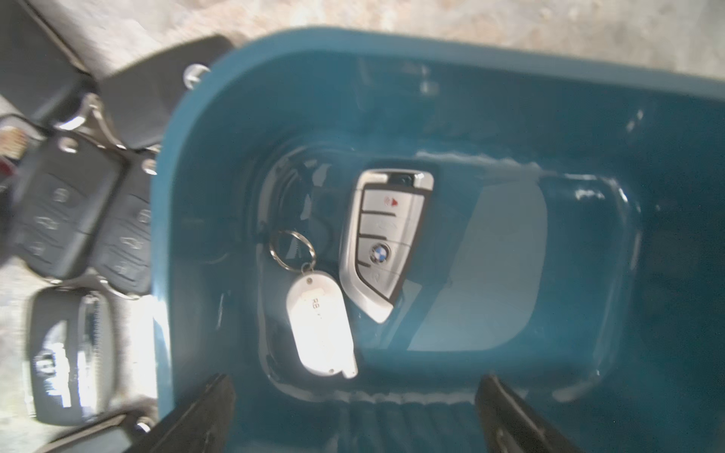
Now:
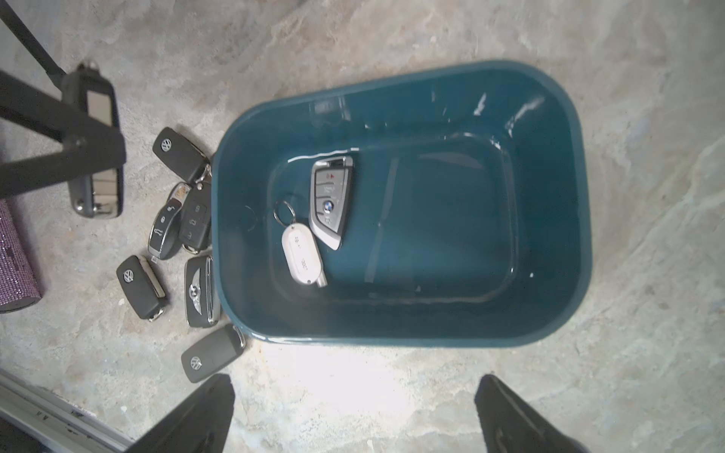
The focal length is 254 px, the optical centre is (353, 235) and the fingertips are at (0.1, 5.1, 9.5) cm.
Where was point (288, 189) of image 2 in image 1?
[303, 206]
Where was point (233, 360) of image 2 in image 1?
out of view
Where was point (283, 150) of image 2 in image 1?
[305, 129]
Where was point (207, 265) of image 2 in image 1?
[85, 312]
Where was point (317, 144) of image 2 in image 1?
[366, 133]
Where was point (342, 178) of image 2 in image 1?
[410, 209]
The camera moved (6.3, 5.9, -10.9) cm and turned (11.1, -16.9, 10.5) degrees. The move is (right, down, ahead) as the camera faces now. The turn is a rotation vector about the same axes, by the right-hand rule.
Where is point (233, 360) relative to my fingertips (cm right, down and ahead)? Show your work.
Same point in image 1: out of view, so can't triangulate
Depth by eye ≈ 25.2 cm
Right of the camera ≈ -11.9 cm
Down from the camera ≈ 11.5 cm
From the fingertips = (right, down, depth) - fingertips = (-11.9, 11.5, 25.2) - (0.1, 5.1, 9.5) = (-12.0, 6.4, 15.7) cm
Between the fingers? no
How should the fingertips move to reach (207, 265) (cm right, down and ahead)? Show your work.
Same point in image 1: (85, 312)
Lens distortion: small
With the camera's turn undone = (85, 312) rotated by (-11.1, 16.9, -10.5) degrees = (212, 383)
Disparity in y = 383 - 265 = 118 px
Pixels from centre = 383 - 235 = 148 px
Depth = (focal length · move down - pixels from centre · move ahead) / disparity = (254 · 5.9 - 148 · (-10.9)) / 118 = (1498.6 - (-1613.2)) / 118 = 3111.8 / 118 = 26.4 cm
Right of the camera ≈ -15.1 cm
Down from the camera ≈ 2.9 cm
From the fingertips = (right, down, depth) - fingertips = (-15.1, 2.9, 26.4) - (0.1, 5.1, 9.5) = (-15.2, -2.2, 16.9) cm
Between the fingers? no
